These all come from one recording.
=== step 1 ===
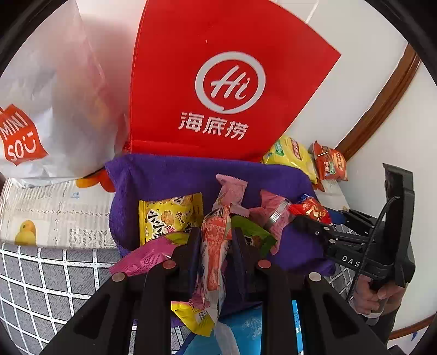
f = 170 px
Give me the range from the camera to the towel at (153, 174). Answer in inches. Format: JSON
{"result_in": 8.8}

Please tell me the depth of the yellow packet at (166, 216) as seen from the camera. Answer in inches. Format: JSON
{"result_in": 6.8}

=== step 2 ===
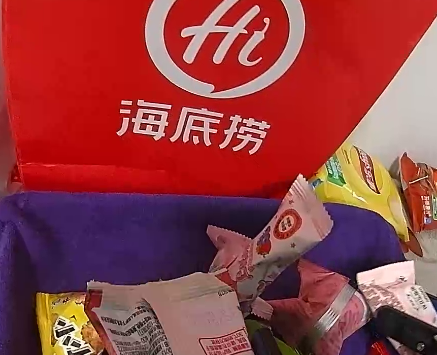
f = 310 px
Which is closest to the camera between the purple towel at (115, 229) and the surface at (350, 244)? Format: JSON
{"result": "purple towel at (115, 229)"}

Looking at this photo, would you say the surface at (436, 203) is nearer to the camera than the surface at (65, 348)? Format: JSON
{"result": false}

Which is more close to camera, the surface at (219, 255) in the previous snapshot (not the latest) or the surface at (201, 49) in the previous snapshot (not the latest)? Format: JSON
{"result": "surface at (219, 255) in the previous snapshot (not the latest)"}

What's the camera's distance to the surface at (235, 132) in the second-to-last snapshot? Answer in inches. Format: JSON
{"result_in": 9.0}

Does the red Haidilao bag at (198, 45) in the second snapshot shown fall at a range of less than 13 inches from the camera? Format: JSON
{"result": true}

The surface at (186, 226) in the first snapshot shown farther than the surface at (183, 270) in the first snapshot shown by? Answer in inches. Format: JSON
{"result_in": 3.9}

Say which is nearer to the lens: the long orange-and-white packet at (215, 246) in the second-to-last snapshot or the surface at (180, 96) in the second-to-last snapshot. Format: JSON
{"result": "long orange-and-white packet at (215, 246) in the second-to-last snapshot"}

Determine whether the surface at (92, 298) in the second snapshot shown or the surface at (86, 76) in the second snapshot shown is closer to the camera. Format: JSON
{"result": "surface at (92, 298) in the second snapshot shown"}

